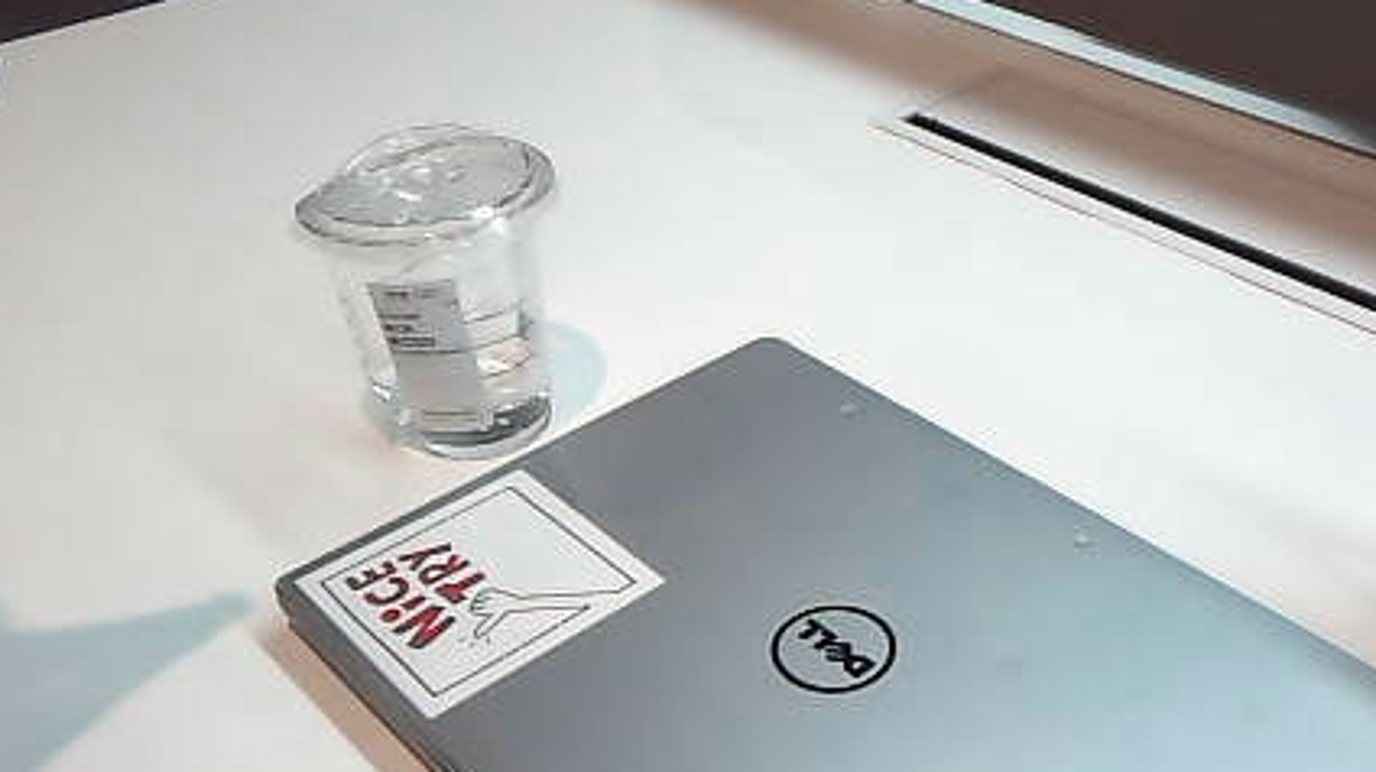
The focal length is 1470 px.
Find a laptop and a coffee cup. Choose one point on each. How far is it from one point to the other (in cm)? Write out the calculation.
Laptop: pixel (881, 741), depth: about 44.0 cm
Coffee cup: pixel (433, 287), depth: about 53.7 cm
Difference in the image plane: about 21.8 cm
Depth difference = 53.7 - 44.0 = 9.7 cm
Total distance = sqrt(difference in the image plane^2 + depth difference^2) = sqrt(21.8^2 + 9.7^2) = 23.9 cm
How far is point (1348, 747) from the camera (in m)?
0.433
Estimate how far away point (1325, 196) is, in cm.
76.0
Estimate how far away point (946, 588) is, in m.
0.492
